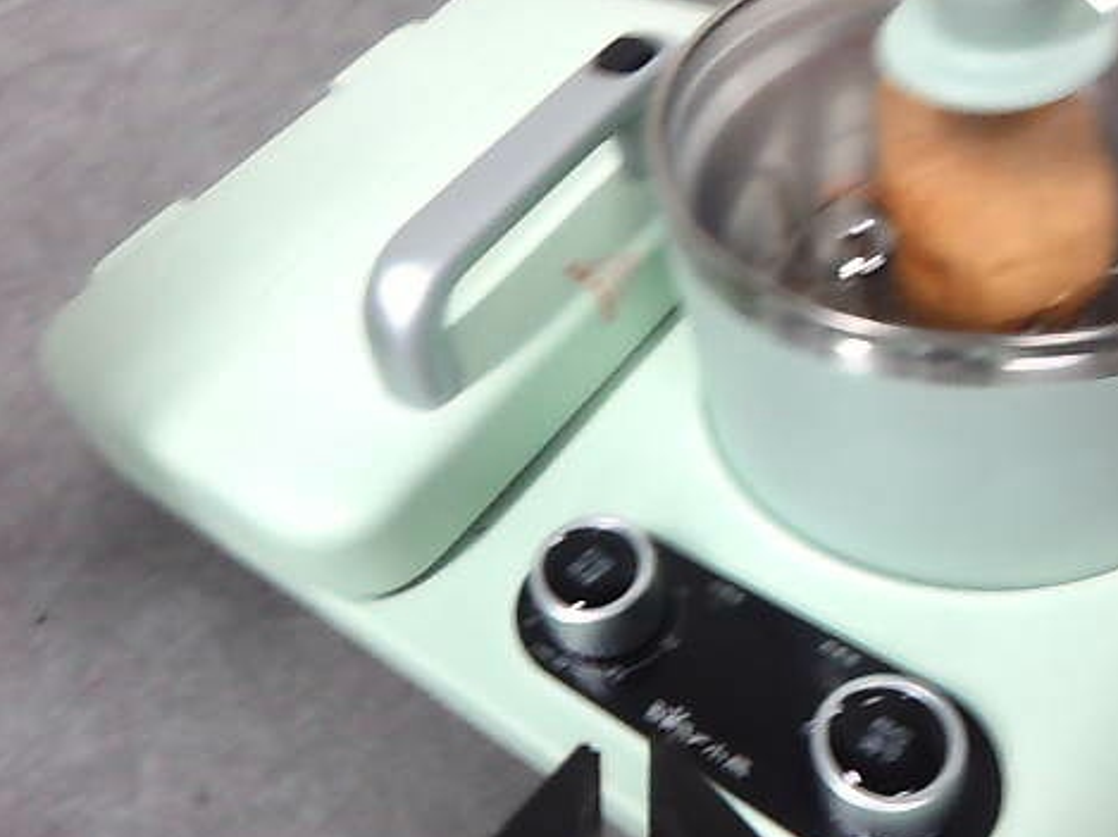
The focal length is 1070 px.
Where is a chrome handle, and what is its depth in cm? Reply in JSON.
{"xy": [413, 280], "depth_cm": 28.1}
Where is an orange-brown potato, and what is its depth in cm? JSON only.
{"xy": [1000, 203], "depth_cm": 24.4}
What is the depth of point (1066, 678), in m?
0.26
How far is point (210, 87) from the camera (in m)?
0.60
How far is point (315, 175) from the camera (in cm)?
38.3
